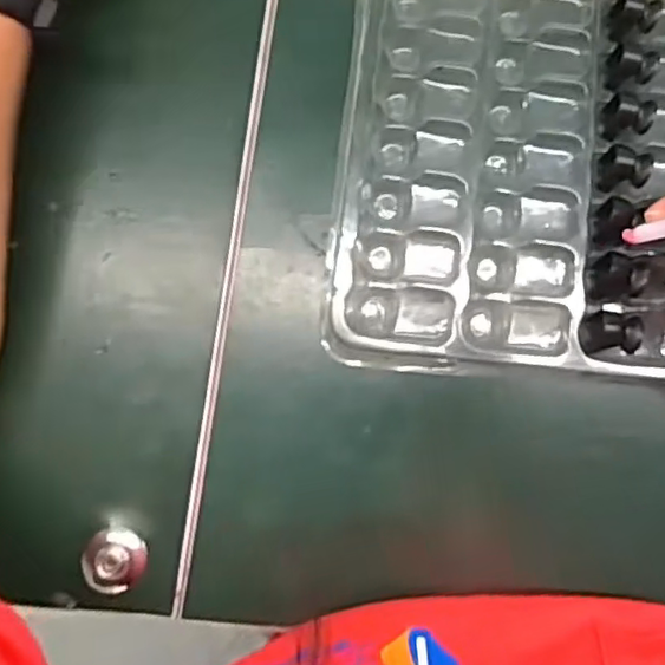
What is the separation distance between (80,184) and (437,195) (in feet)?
0.529

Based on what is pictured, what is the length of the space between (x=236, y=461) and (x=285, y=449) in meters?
0.021

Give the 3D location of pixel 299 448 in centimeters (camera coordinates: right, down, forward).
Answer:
(-1.1, 4.8, 32.9)

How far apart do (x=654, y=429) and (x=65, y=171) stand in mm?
288

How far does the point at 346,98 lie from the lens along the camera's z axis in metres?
0.324

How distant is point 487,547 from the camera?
31.3 cm

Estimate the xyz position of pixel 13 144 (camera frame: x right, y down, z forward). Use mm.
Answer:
(-133, -82, 328)

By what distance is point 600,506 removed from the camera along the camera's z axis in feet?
1.020

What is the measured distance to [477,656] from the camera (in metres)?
0.257

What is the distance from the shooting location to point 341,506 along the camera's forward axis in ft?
1.067

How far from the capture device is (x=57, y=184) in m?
0.344

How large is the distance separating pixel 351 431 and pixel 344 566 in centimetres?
5.4

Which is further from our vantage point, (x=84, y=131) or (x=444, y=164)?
(x=84, y=131)

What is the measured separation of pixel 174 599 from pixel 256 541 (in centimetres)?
4.0

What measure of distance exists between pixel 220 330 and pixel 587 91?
0.196 m

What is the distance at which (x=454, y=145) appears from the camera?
306 millimetres

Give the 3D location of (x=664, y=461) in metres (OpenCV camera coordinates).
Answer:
(0.147, 0.057, 0.308)

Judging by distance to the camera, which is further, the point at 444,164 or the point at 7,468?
the point at 7,468

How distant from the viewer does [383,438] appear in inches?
12.79

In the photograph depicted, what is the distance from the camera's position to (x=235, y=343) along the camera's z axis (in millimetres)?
335

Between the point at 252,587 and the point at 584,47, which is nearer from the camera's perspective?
the point at 584,47
